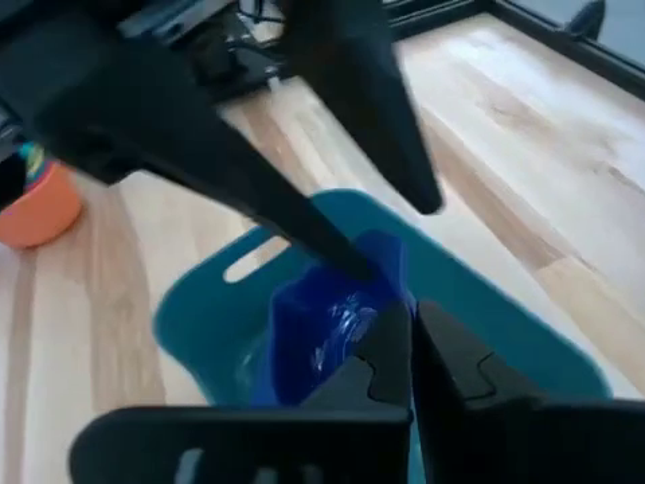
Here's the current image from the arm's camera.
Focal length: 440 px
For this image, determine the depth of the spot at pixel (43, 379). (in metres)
0.325
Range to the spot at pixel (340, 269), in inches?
5.0
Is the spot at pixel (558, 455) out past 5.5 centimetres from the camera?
No
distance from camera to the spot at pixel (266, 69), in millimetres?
523
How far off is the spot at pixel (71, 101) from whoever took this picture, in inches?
3.8
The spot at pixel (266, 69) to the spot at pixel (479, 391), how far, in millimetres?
522
